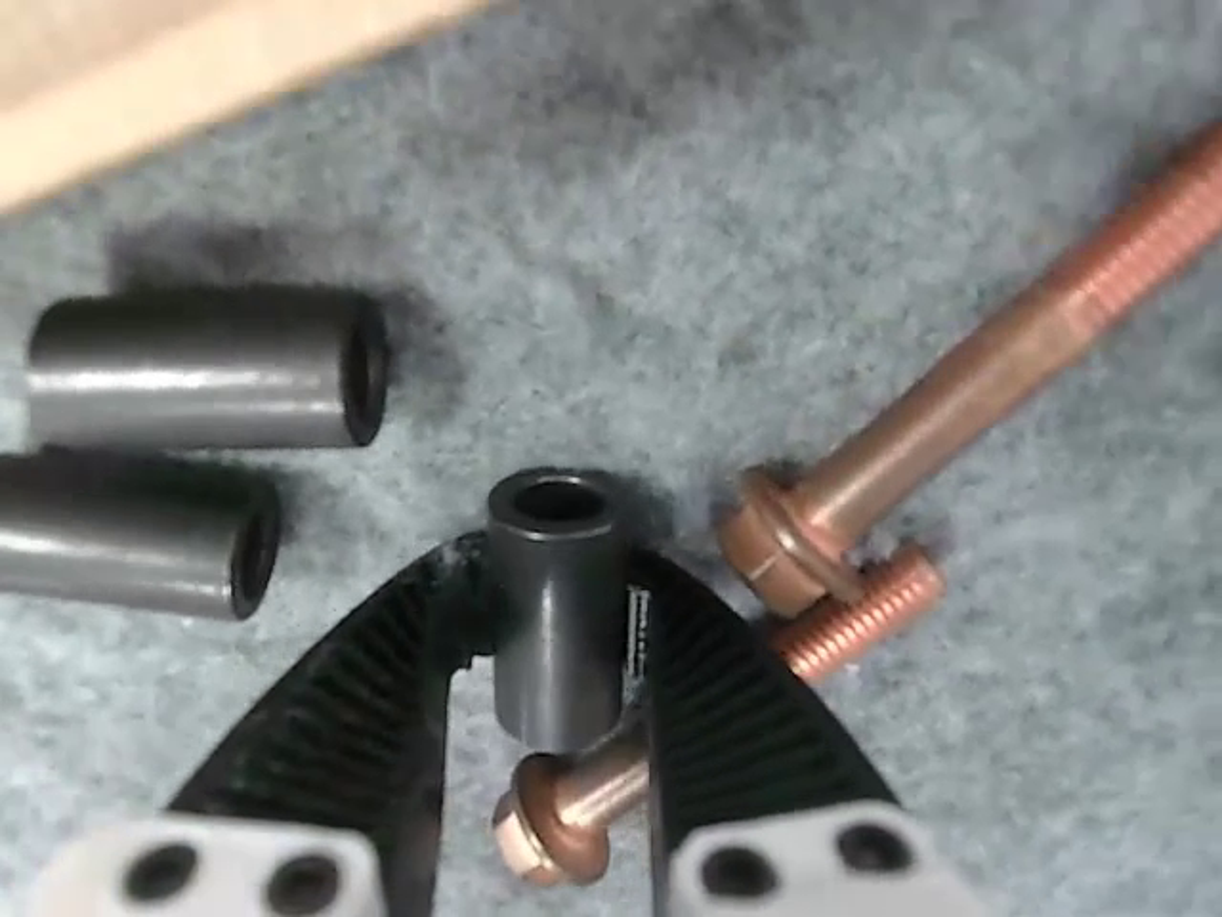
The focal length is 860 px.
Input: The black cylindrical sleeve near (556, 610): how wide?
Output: 1.5 cm
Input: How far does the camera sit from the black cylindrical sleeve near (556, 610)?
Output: 9.9 cm
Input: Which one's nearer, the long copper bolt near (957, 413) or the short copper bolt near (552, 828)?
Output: the long copper bolt
